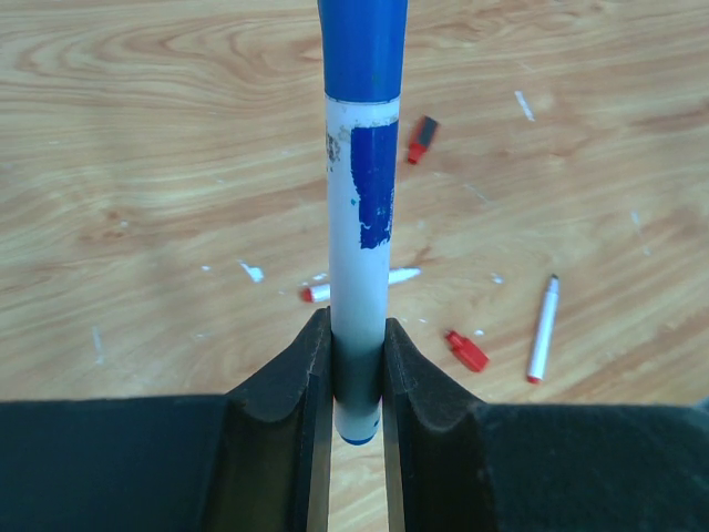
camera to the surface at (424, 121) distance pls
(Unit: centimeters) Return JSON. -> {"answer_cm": 30.2}
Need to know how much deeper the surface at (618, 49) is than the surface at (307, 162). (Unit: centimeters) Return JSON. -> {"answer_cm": 10.6}
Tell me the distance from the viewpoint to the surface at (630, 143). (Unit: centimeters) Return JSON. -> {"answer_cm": 38.5}
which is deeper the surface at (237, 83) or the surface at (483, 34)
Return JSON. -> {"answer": "surface at (483, 34)"}
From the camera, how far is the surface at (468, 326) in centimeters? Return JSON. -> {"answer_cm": 31.4}
